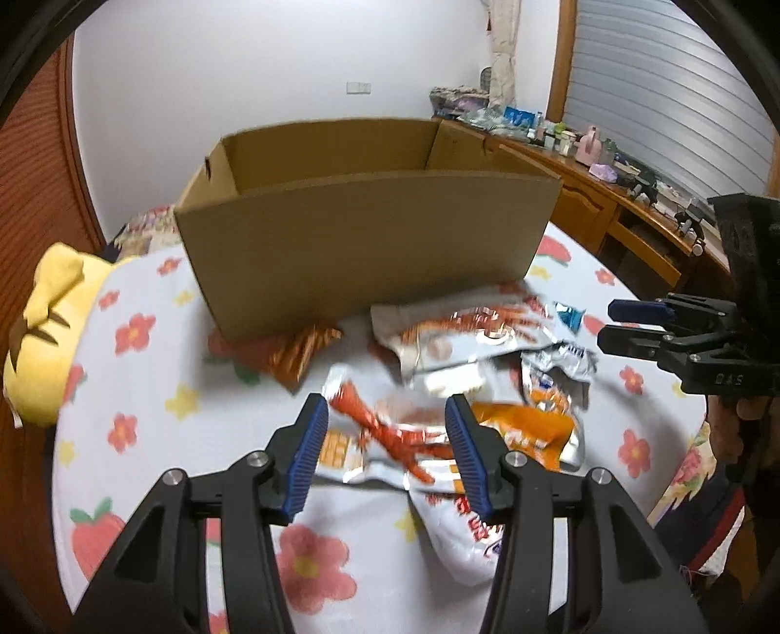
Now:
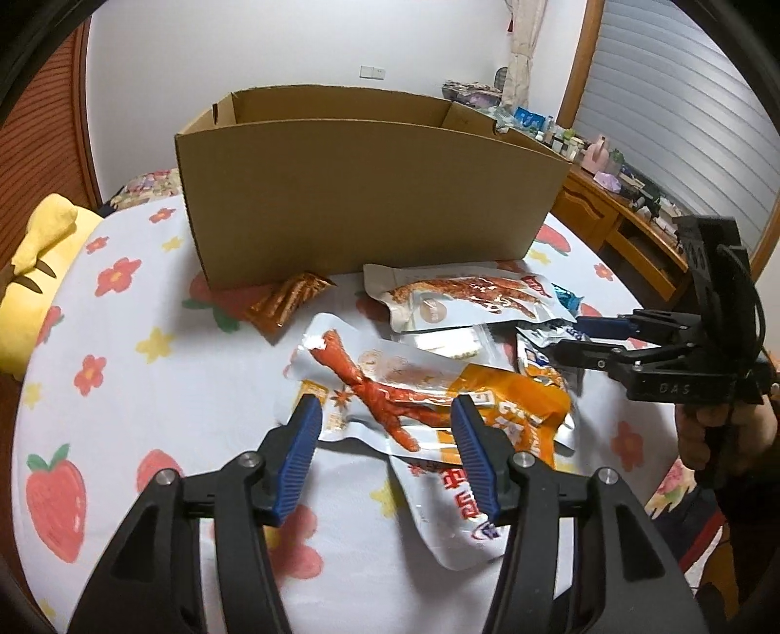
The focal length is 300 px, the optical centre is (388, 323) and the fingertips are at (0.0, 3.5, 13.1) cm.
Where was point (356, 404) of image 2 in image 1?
[375, 447]
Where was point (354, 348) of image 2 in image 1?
[369, 396]
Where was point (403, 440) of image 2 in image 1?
[420, 475]
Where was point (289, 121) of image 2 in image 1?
[281, 190]
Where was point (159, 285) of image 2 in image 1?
[177, 341]
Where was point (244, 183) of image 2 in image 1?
[247, 250]
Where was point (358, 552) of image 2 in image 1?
[385, 574]
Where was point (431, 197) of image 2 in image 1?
[428, 238]
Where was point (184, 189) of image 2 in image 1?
[189, 258]
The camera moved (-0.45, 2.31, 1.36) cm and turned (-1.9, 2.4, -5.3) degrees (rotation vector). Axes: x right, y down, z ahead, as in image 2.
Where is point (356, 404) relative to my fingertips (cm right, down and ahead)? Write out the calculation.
Same point in image 1: (375, 447)
Lens distortion: too large to triangulate
Estimated depth ≈ 15.3 cm
Right of the camera = (x - centre x) * depth / focal length = (356 - 388) * 15.3 / 300 = -1.6 cm
Down from the camera = (y - centre y) * depth / focal length = (404 - 323) * 15.3 / 300 = 4.1 cm
From the fingertips = (right, down, depth) - fingertips = (-1.6, 4.1, 15.3) - (0.0, 3.5, 13.1) = (-1.6, 0.6, 2.2) cm
Is that point where the fingertips would close? no
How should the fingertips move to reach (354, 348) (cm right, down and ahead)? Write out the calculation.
Same point in image 1: (369, 396)
Lens distortion: small
Without the rotation = (369, 396) rotated by (1.9, -2.4, 5.3) degrees = (350, 383)
Disparity in y = 383 - 348 = 35 px
Pixels from centre = 383 - 323 = 60 px
Depth = (focal length * move down - pixels from centre * move ahead) / disparity = (300 * 2.31 - 60 * 1.36) / 35 = (693 - 81.6) / 35 = 611.4 / 35 = 17.5 cm
Right of the camera = (x - centre x) * depth / focal length = (354 - 388) * 17.5 / 300 = -2.0 cm
Down from the camera = (y - centre y) * depth / focal length = (348 - 323) * 17.5 / 300 = 1.5 cm
From the fingertips = (right, down, depth) - fingertips = (-2.0, 1.5, 17.5) - (0.0, 3.5, 13.1) = (-2.0, -2.0, 4.4) cm
Is that point where the fingertips would close? no
